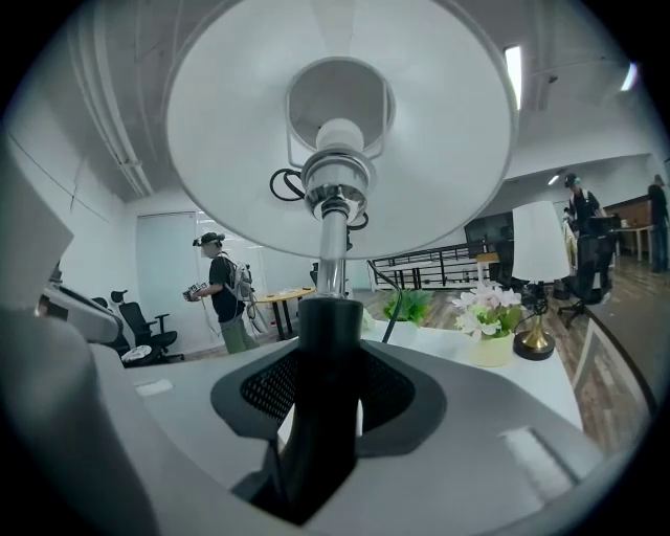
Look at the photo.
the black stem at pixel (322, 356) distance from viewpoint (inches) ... 3.1
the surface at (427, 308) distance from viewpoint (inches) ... 17.5
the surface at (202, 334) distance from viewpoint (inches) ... 77.7
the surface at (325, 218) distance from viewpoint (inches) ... 4.3
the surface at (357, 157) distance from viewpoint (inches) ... 4.1
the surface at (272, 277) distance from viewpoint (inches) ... 117.2
